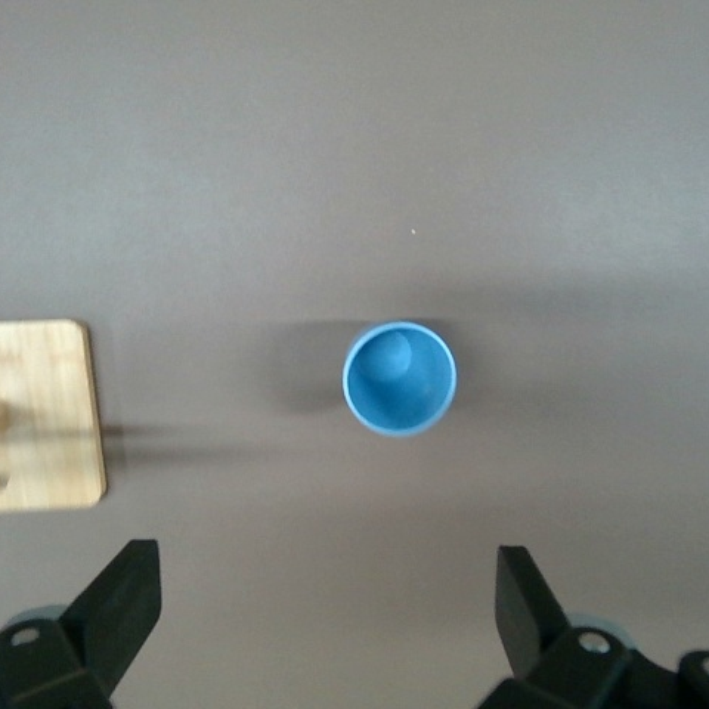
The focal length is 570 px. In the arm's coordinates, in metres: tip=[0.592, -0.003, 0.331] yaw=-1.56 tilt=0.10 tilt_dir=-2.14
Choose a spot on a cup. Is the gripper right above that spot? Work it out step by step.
Cup: pixel (398, 365)
Spot straight below the gripper: (322, 378)
Error right in the image ≈ 0.066 m
Error up in the image ≈ 0.010 m
Image right, in the arm's axes = (cos(yaw), sin(yaw)) = (cos(-1.56), sin(-1.56)) = (0.011, -1.000)
Image up, in the arm's axes = (-sin(yaw), cos(yaw)) = (1.000, 0.011)
Move = error right * image right + error up * image up = 0.066 * (0.011, -1.000) + 0.010 * (1.000, 0.011) = (0.011, -0.066) m
Goal = tip + move = (0.592, -0.003) + (0.011, -0.066) = (0.603, -0.069) m
Distance to move = sqrt(0.011^2 + (-0.066)^2) = 0.067 m
Lined up (within 0.02 m)? 0.067 >= 0.02, so no
